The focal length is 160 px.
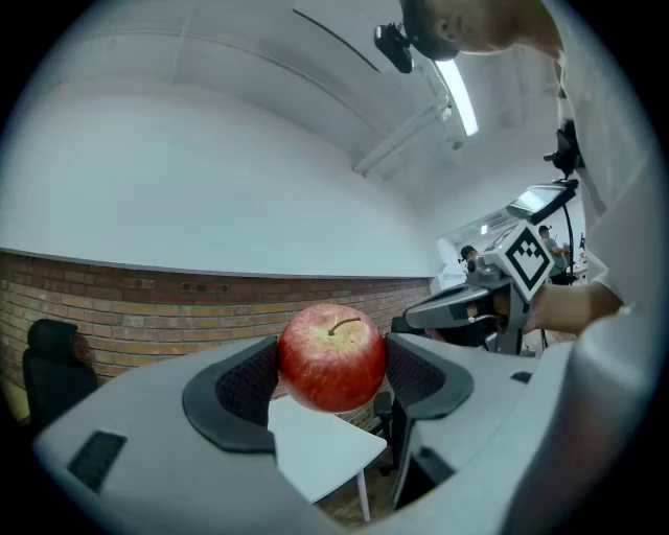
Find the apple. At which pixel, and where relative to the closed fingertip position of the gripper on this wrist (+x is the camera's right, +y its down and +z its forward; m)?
(331, 356), offset (-0.009, -0.006, -0.037)

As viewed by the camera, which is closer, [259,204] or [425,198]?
[259,204]

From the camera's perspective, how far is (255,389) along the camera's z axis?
0.061m

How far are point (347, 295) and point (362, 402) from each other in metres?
1.175

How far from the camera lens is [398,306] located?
1.683 m

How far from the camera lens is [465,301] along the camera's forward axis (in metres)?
0.136

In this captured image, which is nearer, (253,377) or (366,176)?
(253,377)

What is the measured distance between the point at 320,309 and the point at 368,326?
32mm

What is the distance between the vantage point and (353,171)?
1.745m

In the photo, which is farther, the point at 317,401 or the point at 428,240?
the point at 428,240

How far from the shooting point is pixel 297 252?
2.930 feet

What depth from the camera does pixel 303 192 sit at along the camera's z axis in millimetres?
1082

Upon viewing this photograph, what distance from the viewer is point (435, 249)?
2607 mm

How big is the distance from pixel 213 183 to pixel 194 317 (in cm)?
68.3

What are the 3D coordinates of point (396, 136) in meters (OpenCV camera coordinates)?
(0.714, -1.442, 1.415)

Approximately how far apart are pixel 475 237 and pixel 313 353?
5759 mm

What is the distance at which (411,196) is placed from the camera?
2952mm

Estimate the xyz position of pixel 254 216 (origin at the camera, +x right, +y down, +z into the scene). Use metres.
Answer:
(-0.424, -0.256, 0.780)
